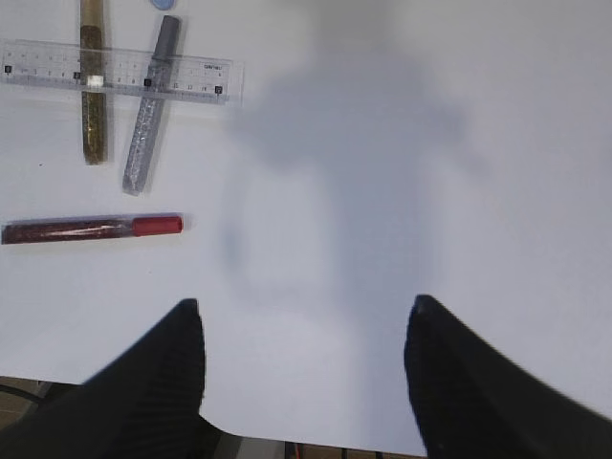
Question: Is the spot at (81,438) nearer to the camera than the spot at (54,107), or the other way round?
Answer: Depth-wise, of the spot at (54,107) and the spot at (81,438), the nearer is the spot at (81,438).

